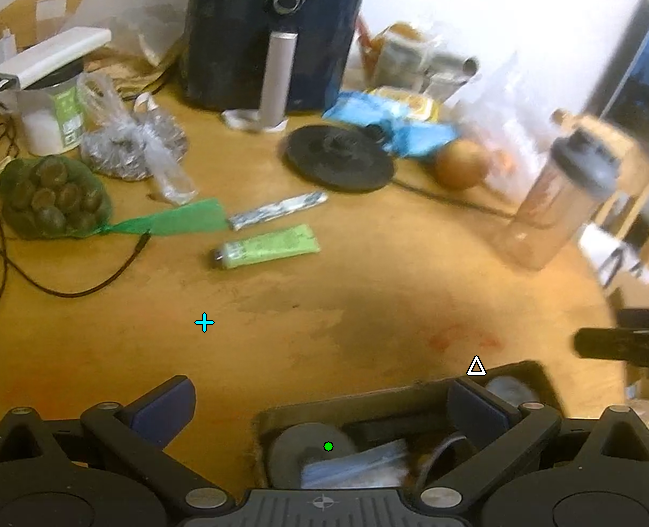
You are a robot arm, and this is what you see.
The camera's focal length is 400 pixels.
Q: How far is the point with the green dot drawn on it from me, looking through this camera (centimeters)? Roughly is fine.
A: 22cm.
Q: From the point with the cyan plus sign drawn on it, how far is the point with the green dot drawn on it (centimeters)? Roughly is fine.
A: 13cm.
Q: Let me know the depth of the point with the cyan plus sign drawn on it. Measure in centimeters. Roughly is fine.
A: 29cm.
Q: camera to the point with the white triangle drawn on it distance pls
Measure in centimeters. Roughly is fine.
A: 32cm.
